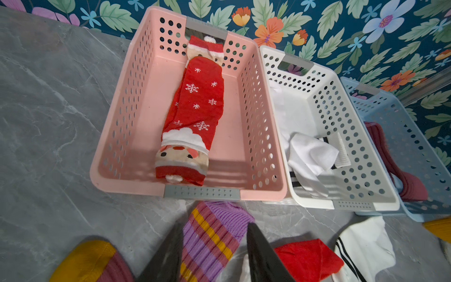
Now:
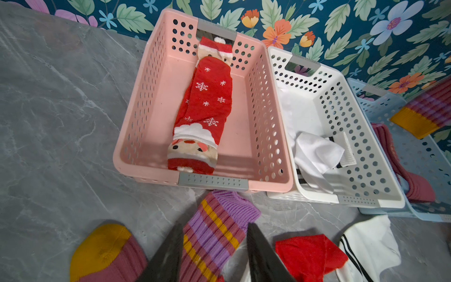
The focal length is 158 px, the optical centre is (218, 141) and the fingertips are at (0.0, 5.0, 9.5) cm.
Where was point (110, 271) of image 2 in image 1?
out of view
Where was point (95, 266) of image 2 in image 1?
out of view
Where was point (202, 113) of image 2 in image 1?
[192, 116]
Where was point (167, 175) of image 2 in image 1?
[151, 188]
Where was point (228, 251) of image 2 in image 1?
[221, 262]
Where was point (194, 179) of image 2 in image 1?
[181, 192]
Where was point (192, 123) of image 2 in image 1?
[181, 127]
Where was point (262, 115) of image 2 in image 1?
[255, 117]
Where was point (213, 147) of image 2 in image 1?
[204, 153]
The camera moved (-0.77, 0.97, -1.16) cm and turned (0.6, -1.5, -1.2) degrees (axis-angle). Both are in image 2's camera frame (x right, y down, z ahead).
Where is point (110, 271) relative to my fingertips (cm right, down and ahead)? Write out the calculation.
Same point in image 1: out of view, so can't triangulate
Depth ≈ 16.7 cm
Right of the camera ≈ -11.5 cm
Down from the camera ≈ 12.9 cm
From the fingertips = (right, down, depth) − fingertips = (-11.5, 12.9, 16.7) − (0.0, 5.0, 9.5) = (-11.5, 7.9, 7.2) cm
Between the fingers? no
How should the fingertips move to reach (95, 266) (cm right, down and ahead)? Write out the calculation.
Same point in image 1: out of view, so can't triangulate
Depth ≈ 16.5 cm
Right of the camera ≈ -12.8 cm
Down from the camera ≈ 12.3 cm
From the fingertips = (right, down, depth) − fingertips = (-12.8, 12.3, 16.5) − (0.0, 5.0, 9.5) = (-12.8, 7.3, 7.0) cm
Between the fingers? no
